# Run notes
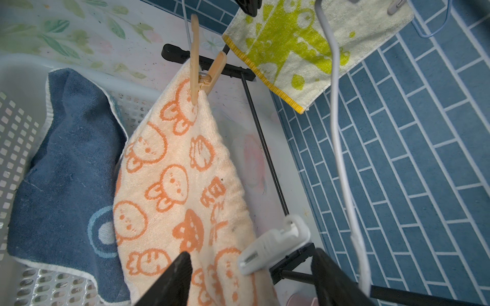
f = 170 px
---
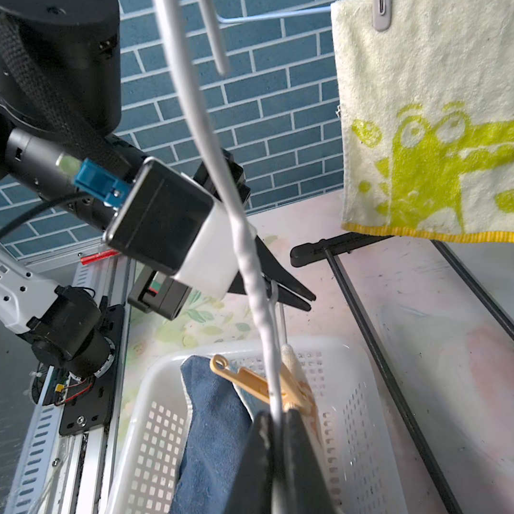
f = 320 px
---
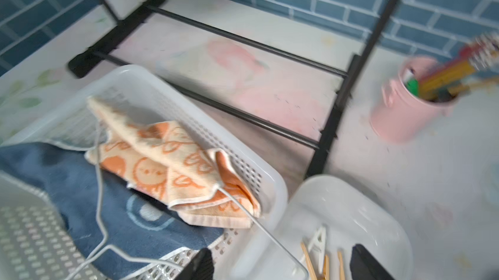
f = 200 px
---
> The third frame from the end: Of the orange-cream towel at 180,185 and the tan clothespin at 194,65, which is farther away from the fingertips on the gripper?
tan clothespin
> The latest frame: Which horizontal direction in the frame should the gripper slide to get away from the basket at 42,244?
right
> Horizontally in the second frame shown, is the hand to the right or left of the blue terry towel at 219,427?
right
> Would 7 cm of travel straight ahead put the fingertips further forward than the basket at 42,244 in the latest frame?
Nope.
